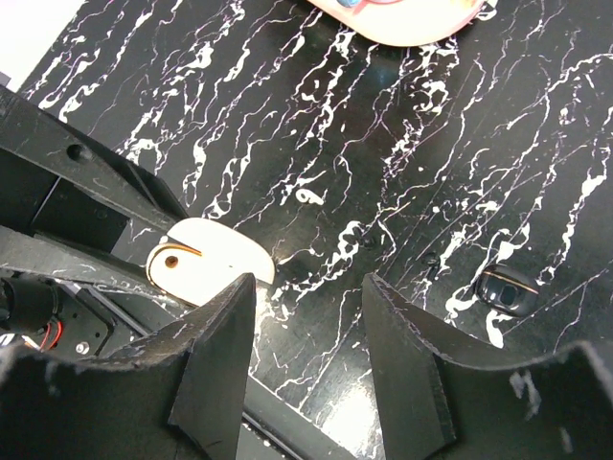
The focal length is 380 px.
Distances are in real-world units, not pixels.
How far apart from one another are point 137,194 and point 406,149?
319 mm

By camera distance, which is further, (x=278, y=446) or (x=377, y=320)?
(x=278, y=446)

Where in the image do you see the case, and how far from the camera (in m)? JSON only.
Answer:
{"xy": [206, 260], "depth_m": 0.172}

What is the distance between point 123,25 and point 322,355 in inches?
21.00

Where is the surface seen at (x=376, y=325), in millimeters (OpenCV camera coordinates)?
(20, 27, 112)

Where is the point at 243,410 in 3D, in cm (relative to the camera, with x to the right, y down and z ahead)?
(-7.1, 18.8, 39.8)

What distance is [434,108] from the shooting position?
1.394ft

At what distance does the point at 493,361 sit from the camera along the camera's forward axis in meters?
0.063

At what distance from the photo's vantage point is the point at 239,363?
0.384 ft

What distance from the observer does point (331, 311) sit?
15.68 inches

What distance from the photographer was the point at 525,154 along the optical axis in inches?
15.58

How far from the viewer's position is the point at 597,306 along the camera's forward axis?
0.354m

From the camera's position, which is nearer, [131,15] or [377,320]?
[377,320]

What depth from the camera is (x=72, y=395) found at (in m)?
0.042

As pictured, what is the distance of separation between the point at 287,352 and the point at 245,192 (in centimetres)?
18.9

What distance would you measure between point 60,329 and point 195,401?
460mm

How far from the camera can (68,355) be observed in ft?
1.413

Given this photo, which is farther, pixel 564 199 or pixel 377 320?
pixel 564 199
